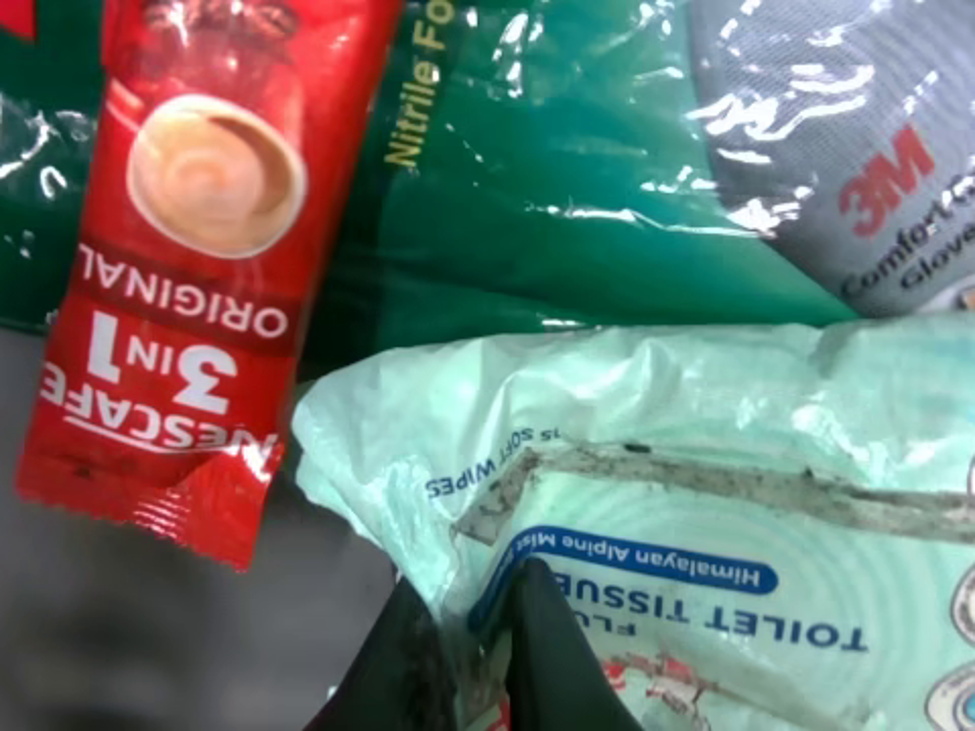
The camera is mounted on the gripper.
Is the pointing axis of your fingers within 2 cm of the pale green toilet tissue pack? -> no
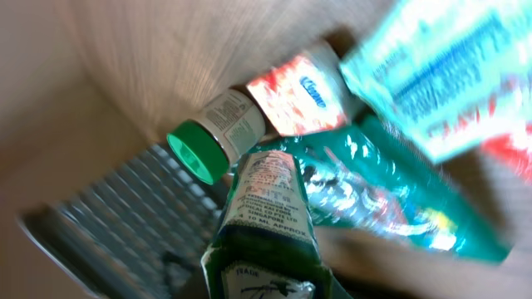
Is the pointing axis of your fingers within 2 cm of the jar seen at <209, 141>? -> no
